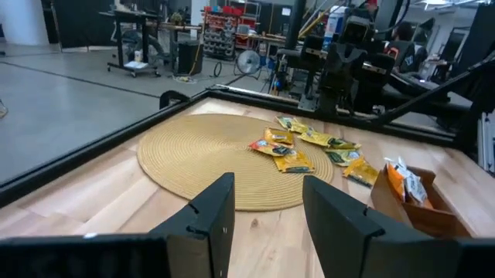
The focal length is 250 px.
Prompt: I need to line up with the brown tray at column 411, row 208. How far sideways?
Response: 18.2 cm right

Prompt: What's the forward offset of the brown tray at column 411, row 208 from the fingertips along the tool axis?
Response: 15.5 cm

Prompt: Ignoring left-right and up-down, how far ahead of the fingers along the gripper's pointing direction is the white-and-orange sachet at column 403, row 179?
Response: 18.6 cm

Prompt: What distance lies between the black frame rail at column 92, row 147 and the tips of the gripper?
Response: 34.0 cm

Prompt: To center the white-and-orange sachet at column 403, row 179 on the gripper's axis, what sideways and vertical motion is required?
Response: 18.5 cm right, 9.9 cm down

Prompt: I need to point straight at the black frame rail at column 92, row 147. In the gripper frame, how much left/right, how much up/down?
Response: 23.6 cm left, 7.3 cm down

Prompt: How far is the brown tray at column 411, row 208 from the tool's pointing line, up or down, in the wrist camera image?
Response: 12.0 cm down

